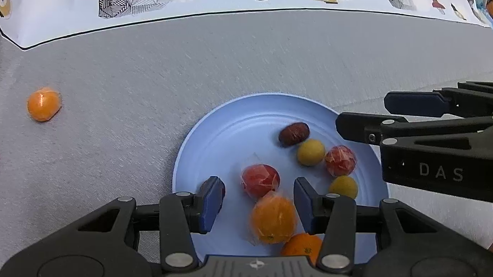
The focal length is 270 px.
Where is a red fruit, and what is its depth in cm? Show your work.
Position in the image: (259, 179)
Endpoints: (242, 186), (278, 174)
Size in pixels = √((278 - 242)² + (186 - 174)²) = 38 px
True size ≈ 3.2 cm
Depth = focal length × true size / size in pixels = 270 × 3.2 / 38 = 22.7 cm
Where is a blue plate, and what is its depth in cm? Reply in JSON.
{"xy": [238, 135], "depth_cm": 25.9}
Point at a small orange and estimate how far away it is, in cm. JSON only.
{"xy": [303, 243], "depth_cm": 17.6}
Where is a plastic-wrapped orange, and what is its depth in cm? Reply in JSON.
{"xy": [43, 103], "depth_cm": 21.2}
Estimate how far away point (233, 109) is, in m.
0.259
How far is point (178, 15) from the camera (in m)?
0.368
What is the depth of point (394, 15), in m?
0.527
